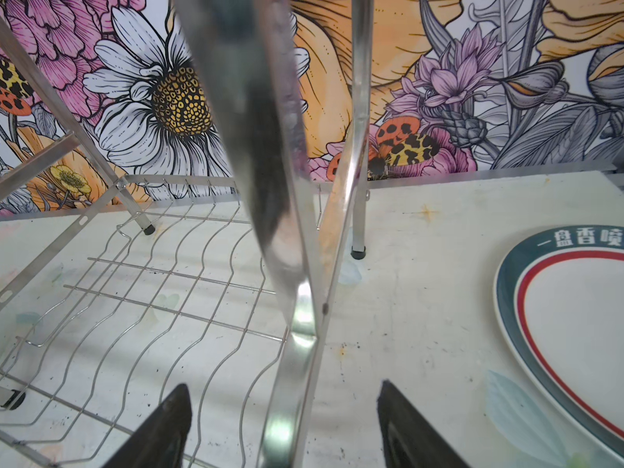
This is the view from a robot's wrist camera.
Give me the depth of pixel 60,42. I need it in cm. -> about 29.6cm
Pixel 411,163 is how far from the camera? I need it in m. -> about 0.410m
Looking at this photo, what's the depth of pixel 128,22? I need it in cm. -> about 28.6cm
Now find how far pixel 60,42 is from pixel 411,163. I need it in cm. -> about 48.1cm
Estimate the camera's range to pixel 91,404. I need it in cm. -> about 22.4cm
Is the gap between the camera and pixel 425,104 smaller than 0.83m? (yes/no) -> yes
